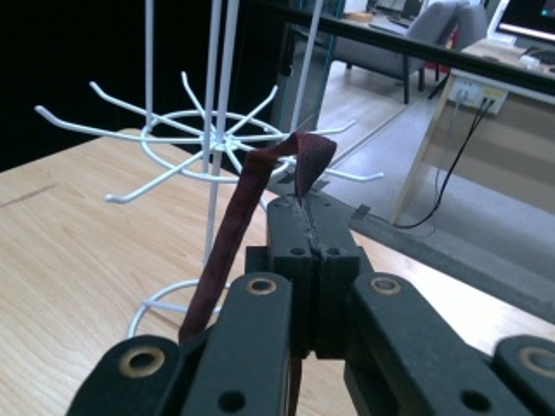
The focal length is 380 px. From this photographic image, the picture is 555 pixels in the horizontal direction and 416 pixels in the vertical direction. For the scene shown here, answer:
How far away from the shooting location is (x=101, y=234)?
1.496 ft

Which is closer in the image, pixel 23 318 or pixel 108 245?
pixel 23 318

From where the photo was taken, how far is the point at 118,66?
1.035 meters

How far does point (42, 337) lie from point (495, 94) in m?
1.453

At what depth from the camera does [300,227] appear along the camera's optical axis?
3.69 inches

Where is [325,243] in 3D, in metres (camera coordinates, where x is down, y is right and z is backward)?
(0.008, 0.011, -0.085)

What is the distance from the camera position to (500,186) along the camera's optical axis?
145.9 centimetres

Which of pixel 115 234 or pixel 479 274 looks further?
pixel 479 274

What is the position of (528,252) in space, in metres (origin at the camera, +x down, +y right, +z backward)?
(0.209, 1.184, -1.795)

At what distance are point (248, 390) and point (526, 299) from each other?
1.834 m

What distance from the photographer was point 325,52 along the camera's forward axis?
204.0 centimetres

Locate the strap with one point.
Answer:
(240, 210)

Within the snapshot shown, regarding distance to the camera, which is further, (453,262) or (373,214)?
(373,214)

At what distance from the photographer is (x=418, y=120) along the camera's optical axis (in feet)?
10.052

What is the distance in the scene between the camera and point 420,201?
6.456ft

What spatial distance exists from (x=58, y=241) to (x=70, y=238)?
0.013 m

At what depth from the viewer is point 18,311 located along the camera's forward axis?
1.159 feet

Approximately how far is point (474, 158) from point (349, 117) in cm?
148.1
